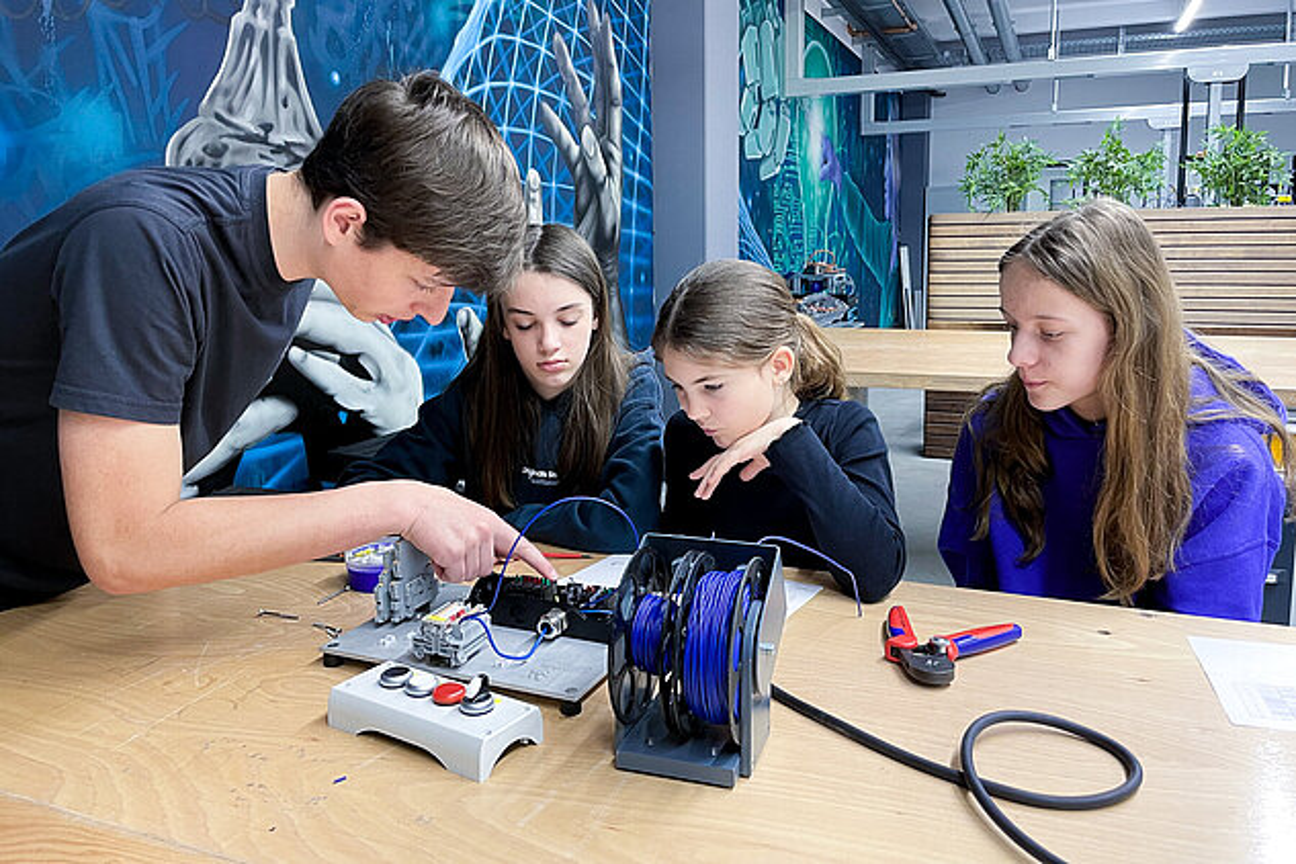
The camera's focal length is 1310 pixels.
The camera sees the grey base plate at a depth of 4.1 ft.
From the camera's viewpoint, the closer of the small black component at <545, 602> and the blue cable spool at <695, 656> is the blue cable spool.
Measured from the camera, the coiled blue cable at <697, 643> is 3.6 ft away.
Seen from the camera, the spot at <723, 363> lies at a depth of 5.4 ft.
